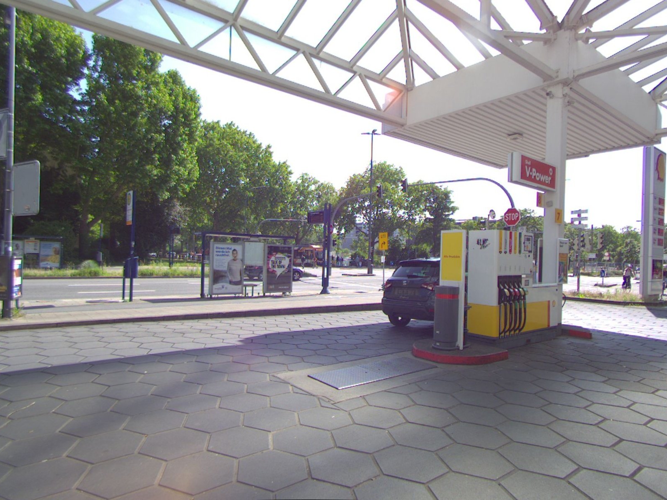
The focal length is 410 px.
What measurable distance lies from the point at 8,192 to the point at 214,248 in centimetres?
678

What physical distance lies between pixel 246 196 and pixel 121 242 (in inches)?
748

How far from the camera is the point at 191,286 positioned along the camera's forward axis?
1892cm

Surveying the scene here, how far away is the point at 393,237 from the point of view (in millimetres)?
79022

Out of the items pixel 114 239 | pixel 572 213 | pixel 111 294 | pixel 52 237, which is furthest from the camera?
pixel 114 239

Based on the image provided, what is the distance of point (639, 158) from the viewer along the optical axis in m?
17.5

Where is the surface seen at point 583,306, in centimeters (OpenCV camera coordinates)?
(800, 173, 1363)

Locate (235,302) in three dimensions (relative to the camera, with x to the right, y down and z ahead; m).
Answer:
(-2.93, 1.51, 12.06)

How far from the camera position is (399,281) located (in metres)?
8.51

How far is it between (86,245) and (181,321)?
35.7m

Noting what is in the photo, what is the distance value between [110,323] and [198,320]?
165 centimetres

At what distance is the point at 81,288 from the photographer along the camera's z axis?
1629 centimetres

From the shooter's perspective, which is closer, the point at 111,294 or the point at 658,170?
the point at 111,294

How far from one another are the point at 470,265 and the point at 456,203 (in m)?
68.7

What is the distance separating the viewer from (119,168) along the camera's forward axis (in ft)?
115

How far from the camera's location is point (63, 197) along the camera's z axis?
40292 millimetres

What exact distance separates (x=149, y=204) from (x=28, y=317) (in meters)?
34.3

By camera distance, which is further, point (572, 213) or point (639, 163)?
point (572, 213)

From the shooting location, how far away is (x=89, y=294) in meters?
13.7

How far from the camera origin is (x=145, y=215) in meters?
41.0

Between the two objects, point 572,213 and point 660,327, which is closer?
point 660,327

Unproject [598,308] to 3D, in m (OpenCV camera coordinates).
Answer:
(8.10, 1.73, 13.03)

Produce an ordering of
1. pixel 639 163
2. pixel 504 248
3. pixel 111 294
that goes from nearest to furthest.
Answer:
pixel 504 248 < pixel 111 294 < pixel 639 163
